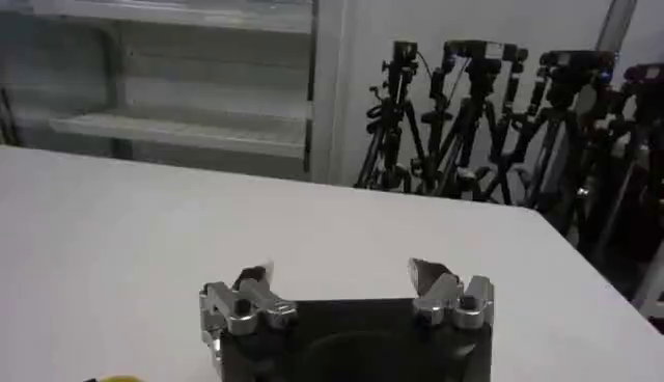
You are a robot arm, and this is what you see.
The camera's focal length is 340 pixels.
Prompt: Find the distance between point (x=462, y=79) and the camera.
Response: 139 centimeters

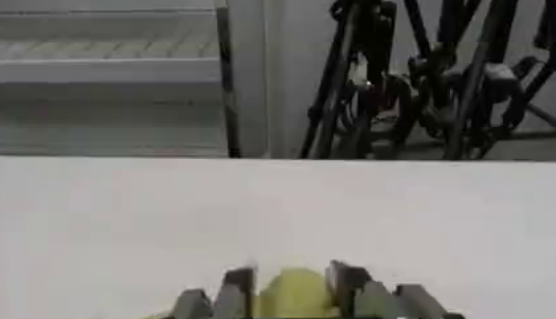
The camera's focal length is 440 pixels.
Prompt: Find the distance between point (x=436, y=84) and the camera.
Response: 90 centimeters

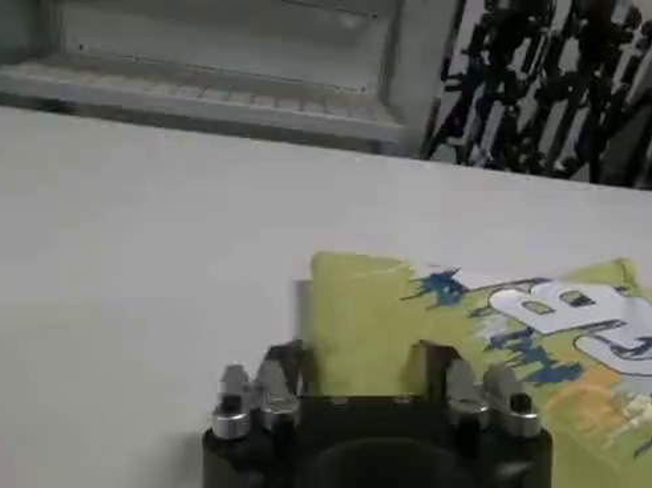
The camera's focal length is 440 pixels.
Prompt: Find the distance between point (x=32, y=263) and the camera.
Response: 27 centimeters

